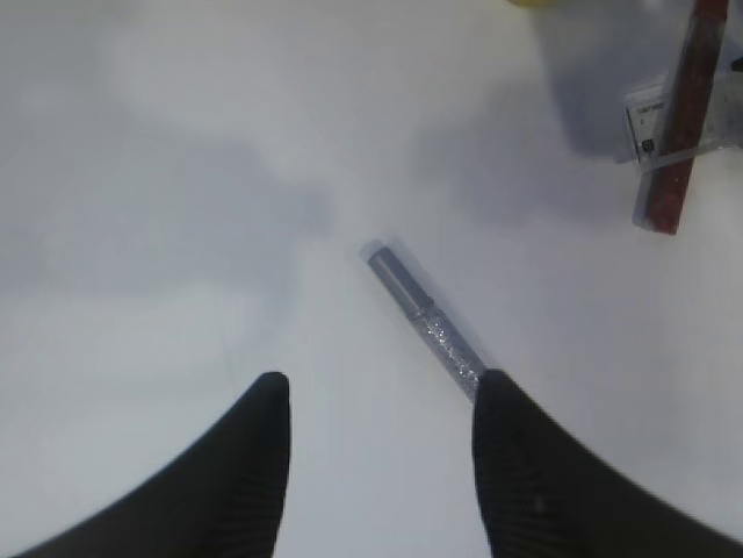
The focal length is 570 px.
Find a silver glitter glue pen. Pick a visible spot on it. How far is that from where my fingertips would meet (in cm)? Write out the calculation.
Where the fingertips would meet: at (382, 410), depth ~ 12.0 cm
Silver glitter glue pen: at (425, 321), depth ~ 24.6 cm
Forward = object depth - fingertip depth = 24.6 - 12.0 = 12.6 cm
Right of the fingertips ~ 2.1 cm
Down from the fingertips ~ -0.5 cm
Distance = sqrt(forward**2 + right**2 + down**2) = sqrt(12.6**2 + 2.1**2 + (-0.5)**2) = 12.8 cm
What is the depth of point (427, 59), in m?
0.25
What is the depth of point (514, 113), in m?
0.26
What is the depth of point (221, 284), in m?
0.25
